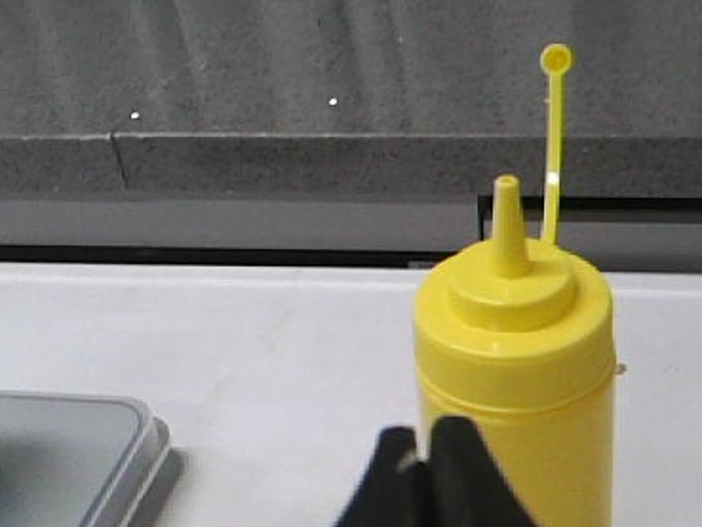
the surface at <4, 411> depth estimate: 46.5 cm.
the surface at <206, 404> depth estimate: 51.4 cm.
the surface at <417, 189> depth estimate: 56.7 cm.
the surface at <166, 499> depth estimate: 45.4 cm.
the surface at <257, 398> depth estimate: 51.3 cm.
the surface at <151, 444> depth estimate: 44.3 cm.
